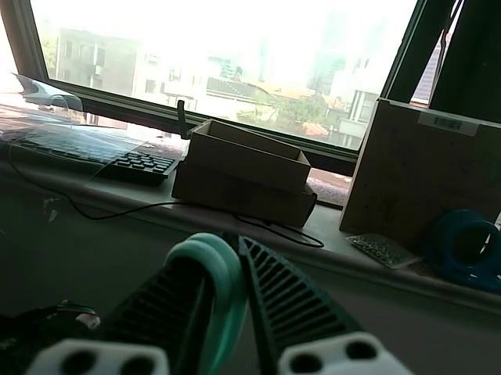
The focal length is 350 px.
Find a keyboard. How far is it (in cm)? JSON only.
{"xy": [126, 164], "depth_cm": 54.1}
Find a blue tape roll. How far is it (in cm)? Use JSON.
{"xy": [466, 246], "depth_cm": 49.1}
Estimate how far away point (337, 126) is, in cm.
89.7
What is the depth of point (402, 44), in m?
0.768
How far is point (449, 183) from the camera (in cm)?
49.8
